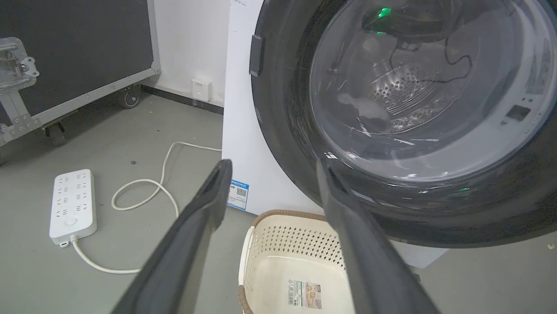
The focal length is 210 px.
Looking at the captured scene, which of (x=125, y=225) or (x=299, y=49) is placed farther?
(x=125, y=225)

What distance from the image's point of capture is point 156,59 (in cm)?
101.9

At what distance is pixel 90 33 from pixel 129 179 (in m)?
0.517

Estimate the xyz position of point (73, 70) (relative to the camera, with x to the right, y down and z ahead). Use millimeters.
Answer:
(-680, -273, 675)

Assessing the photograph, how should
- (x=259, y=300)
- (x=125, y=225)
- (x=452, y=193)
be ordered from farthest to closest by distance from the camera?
1. (x=125, y=225)
2. (x=259, y=300)
3. (x=452, y=193)

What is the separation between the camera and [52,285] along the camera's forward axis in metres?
0.422

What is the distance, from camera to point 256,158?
50.1cm

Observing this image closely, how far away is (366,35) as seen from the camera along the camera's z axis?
0.343 meters

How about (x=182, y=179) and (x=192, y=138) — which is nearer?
(x=182, y=179)

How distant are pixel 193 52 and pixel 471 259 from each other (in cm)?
134.7

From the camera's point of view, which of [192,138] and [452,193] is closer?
[452,193]

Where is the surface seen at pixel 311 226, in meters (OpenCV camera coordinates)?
(0.084, 0.178, 0.512)

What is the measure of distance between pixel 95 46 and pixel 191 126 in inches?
17.55

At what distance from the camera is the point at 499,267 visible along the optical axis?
644 mm

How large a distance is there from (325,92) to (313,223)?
305mm

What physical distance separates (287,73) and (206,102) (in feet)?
2.789

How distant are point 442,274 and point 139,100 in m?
1.472

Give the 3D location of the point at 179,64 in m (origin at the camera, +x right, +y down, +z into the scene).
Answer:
(-0.476, -0.430, 1.029)

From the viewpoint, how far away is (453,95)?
0.357 m

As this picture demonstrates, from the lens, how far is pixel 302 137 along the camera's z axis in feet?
1.353

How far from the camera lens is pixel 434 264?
2.032 ft

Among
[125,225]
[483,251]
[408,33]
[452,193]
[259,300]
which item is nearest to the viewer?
[408,33]

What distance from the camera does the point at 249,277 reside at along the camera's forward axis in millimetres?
463
